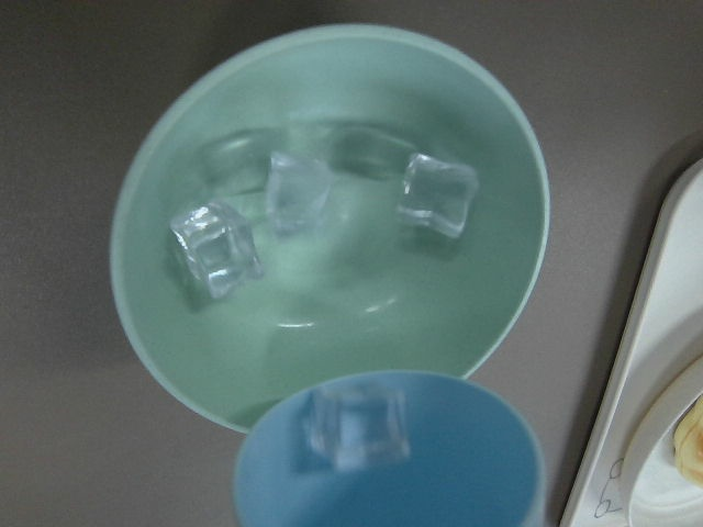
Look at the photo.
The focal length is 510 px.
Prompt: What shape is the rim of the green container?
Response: The rim of the green container is round.

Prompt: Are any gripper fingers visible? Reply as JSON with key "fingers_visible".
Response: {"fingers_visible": false}

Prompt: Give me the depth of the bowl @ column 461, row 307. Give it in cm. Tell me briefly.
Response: Roughly 20.8cm.

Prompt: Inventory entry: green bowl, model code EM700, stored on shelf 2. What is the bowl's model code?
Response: The bowl's model code is EM700.

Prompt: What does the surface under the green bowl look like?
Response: It is a plain, smooth grey surface.

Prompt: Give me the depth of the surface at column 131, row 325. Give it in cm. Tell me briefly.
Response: The surface at column 131, row 325 sits about 14.8cm away.

